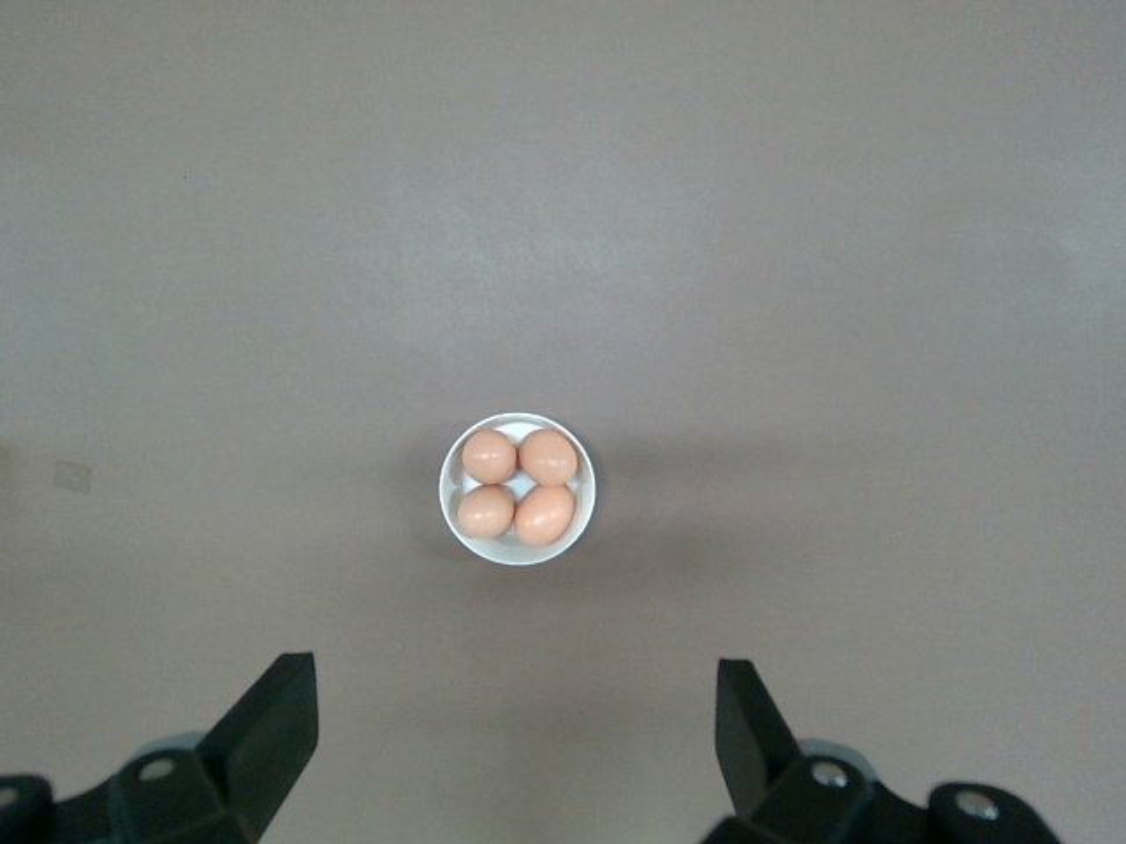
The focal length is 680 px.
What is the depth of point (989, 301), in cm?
56.0
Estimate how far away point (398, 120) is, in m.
0.53
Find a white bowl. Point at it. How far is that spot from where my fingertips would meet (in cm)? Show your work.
Where the fingertips would meet: pixel (522, 672), depth ≈ 16.4 cm
White bowl: pixel (505, 549), depth ≈ 53.4 cm
Forward = object depth − fingertip depth = 53.4 − 16.4 = 37.0 cm
Right of the fingertips ≈ -3.7 cm
Down from the fingertips ≈ 3.8 cm
Straight-line distance = √(forward² + right² + down²) = √(37.0² + (-3.7)² + 3.8²) = 37.4 cm
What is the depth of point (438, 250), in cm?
54.4
